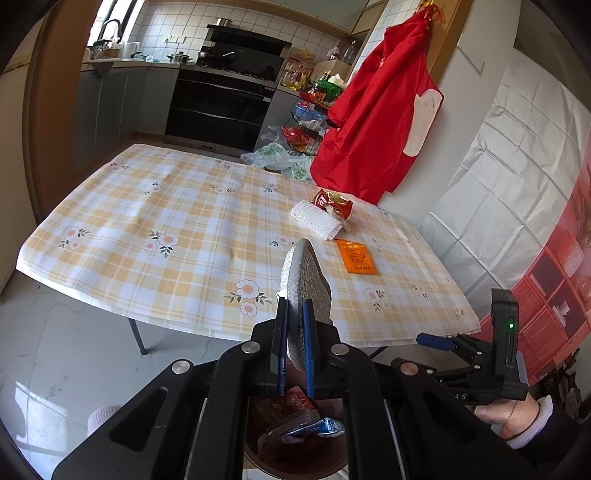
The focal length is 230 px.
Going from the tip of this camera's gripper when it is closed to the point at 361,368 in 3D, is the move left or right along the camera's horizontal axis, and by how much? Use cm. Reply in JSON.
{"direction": "right", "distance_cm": 2.3}

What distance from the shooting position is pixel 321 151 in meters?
1.02

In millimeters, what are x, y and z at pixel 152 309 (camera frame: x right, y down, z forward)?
(-195, 88, 261)

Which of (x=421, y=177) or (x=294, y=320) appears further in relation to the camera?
(x=421, y=177)

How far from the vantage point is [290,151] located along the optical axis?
144.6 centimetres

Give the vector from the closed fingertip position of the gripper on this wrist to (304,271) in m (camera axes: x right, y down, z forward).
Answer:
(0.006, -0.020, 0.003)

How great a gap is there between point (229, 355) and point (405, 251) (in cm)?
73.9

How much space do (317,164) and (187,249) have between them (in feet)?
2.76

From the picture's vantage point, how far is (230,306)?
0.32 m

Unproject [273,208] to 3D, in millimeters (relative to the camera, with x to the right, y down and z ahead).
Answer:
(-52, -93, 575)

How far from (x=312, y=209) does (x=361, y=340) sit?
1.084 ft

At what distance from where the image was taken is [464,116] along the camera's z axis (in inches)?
24.69

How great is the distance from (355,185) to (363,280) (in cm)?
46.0

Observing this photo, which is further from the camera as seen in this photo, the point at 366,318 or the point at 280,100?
the point at 280,100

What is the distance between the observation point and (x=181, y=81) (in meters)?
1.40

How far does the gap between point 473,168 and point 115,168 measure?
4.340 ft

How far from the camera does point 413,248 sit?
0.74m

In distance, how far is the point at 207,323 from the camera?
283mm

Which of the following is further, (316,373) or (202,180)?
(202,180)

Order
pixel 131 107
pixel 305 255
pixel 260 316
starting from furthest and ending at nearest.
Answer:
pixel 131 107 > pixel 260 316 > pixel 305 255

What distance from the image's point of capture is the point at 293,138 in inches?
58.23

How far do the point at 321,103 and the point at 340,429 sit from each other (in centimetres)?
161.3

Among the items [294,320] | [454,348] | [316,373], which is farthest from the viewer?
[454,348]

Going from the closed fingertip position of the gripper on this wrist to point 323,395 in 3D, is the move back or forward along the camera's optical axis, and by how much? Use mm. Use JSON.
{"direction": "back", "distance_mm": 67}

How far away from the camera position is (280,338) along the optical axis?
0.273ft

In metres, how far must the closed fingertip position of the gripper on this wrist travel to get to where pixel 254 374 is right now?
0.06

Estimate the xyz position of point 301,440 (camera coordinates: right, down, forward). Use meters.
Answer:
(0.016, 0.379, 0.319)
